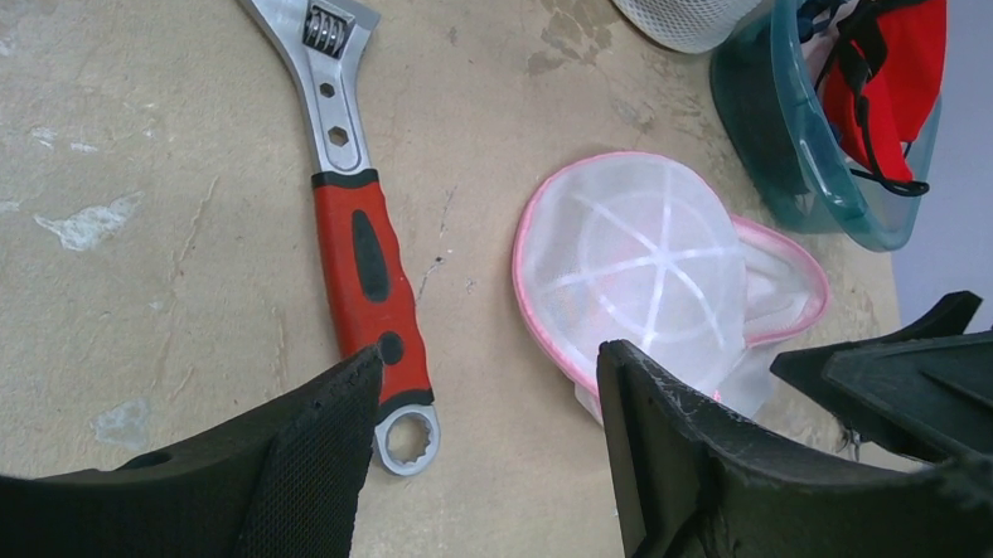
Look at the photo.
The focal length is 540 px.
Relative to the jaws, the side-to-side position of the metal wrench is 0.084 m left.
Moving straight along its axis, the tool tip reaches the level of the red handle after 0.064 m.
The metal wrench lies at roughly 0.234 m from the camera.
